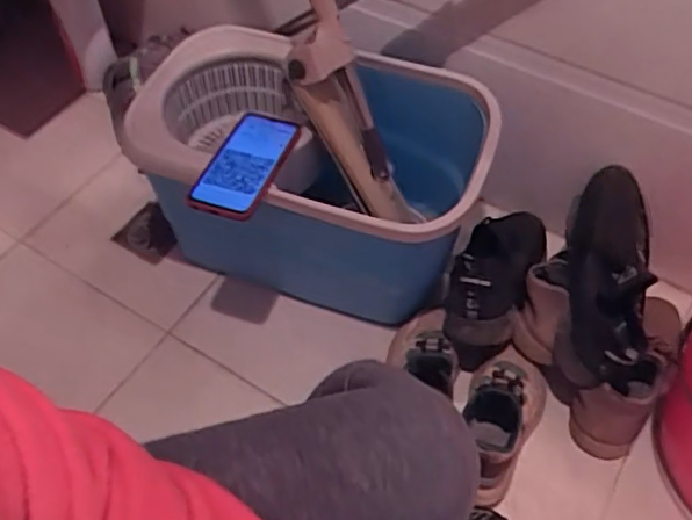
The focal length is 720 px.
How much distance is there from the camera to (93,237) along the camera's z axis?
1.14m

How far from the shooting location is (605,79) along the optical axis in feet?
3.02

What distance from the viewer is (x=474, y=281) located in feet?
2.95

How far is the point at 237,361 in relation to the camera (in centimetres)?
101.4

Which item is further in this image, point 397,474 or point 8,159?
point 8,159

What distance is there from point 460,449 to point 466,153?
0.67 metres

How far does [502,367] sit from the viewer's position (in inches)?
36.66

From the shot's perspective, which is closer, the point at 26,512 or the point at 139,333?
the point at 26,512

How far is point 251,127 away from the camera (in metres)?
0.88

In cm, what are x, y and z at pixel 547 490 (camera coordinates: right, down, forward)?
(25.3, 28.9, 90.4)

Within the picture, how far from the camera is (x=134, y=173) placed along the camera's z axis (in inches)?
48.33

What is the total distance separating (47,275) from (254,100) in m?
0.42

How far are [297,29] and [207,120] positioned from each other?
192mm

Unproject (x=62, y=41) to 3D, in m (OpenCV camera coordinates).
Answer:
(-0.504, -0.389, 1.279)

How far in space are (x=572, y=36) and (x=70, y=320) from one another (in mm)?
814

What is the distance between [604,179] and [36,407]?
825 mm

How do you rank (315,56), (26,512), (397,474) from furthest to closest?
(315,56)
(397,474)
(26,512)

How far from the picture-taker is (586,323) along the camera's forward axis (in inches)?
35.82

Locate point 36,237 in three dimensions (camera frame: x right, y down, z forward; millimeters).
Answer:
(-484, -35, 1127)

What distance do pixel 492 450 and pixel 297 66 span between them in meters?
0.50

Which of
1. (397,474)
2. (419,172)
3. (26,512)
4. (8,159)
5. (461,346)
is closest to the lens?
(26,512)

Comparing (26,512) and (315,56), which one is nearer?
(26,512)

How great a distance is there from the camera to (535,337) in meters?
0.94
